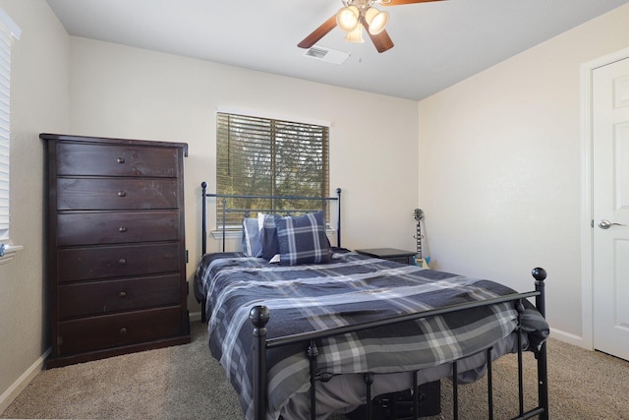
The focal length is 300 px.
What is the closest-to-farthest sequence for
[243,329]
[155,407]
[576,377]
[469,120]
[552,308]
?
1. [243,329]
2. [155,407]
3. [576,377]
4. [552,308]
5. [469,120]

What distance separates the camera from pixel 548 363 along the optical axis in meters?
2.05

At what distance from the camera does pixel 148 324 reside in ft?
7.08

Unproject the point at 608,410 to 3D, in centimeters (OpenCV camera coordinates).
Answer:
(151, 103, 153)

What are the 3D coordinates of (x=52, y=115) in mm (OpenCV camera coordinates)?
(-1866, -672, 2123)

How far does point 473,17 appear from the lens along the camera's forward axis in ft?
7.18

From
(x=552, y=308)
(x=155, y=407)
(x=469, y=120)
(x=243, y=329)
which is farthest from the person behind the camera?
(x=469, y=120)

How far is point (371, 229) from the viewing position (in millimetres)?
3611

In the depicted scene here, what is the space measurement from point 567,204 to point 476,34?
1551mm

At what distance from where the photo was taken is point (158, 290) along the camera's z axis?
7.19 ft

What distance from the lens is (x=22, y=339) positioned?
1718mm

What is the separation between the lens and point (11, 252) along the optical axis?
155 cm

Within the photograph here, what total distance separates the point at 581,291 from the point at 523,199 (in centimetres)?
85

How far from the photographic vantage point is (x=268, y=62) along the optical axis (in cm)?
286

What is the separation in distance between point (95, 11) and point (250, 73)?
1.28 meters

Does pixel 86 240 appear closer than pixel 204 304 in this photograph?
Yes

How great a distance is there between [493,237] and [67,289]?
357cm

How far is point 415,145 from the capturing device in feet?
12.8

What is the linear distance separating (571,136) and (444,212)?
1.41 meters

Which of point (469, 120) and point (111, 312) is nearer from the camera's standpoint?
point (111, 312)

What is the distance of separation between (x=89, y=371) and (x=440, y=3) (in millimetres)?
3325

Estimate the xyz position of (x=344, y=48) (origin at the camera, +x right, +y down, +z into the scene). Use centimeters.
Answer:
(26, -142, 262)

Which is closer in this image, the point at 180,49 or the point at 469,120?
the point at 180,49
